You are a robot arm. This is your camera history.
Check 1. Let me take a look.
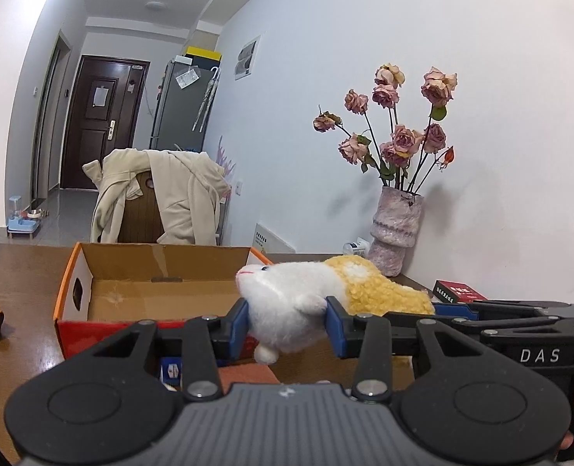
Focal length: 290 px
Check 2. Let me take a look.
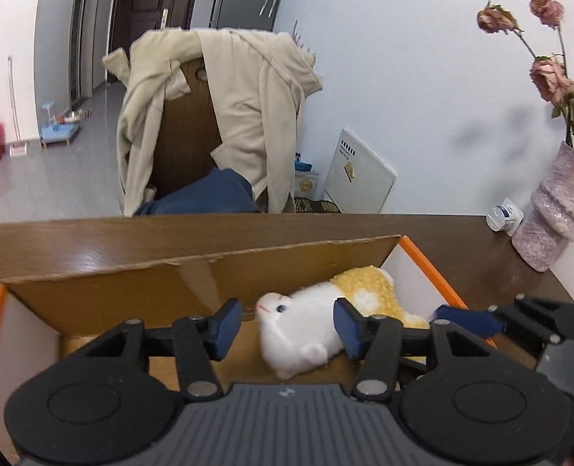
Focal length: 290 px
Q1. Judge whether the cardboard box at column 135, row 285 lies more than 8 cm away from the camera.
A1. yes

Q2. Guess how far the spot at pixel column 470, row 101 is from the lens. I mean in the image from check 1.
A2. 62.0 cm

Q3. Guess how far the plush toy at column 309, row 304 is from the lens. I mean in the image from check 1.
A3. 13.5 cm

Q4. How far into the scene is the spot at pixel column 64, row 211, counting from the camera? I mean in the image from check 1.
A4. 266.5 cm

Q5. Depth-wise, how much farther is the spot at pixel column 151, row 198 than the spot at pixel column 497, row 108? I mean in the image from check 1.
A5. 47.4 cm

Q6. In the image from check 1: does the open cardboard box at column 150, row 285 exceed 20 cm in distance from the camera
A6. yes

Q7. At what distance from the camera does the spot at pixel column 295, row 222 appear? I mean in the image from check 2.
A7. 34.8 cm

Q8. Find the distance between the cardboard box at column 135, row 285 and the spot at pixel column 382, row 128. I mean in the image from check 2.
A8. 103.0 cm

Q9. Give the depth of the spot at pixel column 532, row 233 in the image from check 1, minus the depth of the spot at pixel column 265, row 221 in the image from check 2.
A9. 15.6 cm

